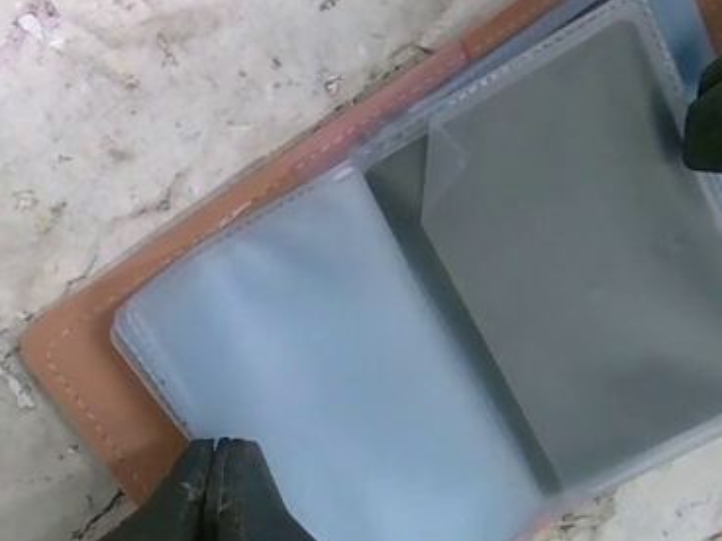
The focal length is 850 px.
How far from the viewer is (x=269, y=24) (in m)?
0.157

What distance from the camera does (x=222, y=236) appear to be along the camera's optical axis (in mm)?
150

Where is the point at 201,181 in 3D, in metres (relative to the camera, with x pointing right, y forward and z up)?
(-0.029, 0.154, 0.016)

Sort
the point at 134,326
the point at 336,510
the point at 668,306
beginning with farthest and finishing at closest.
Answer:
the point at 668,306, the point at 336,510, the point at 134,326

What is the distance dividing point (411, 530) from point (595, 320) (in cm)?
5.7

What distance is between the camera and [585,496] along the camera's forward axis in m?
0.190

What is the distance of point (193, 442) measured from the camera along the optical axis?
0.137m

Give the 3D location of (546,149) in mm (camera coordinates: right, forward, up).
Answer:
(35, 170, 23)

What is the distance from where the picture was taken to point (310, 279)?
15.4cm

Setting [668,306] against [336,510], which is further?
[668,306]

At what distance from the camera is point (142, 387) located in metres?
0.150

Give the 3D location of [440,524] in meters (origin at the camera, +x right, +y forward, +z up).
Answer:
(0.016, 0.173, -0.052)

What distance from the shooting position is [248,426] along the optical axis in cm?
14.9

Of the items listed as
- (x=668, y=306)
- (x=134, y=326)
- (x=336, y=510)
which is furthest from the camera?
(x=668, y=306)

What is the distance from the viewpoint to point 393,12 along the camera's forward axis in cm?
16.8

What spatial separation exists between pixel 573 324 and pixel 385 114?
57 millimetres

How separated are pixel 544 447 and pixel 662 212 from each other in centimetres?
5.3

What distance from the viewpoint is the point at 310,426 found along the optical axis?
15.5cm

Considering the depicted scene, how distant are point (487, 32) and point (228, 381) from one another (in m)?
0.086

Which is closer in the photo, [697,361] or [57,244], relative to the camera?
[57,244]

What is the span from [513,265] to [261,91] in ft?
0.194

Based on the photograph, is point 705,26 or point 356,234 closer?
point 356,234

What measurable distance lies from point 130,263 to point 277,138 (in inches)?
1.42
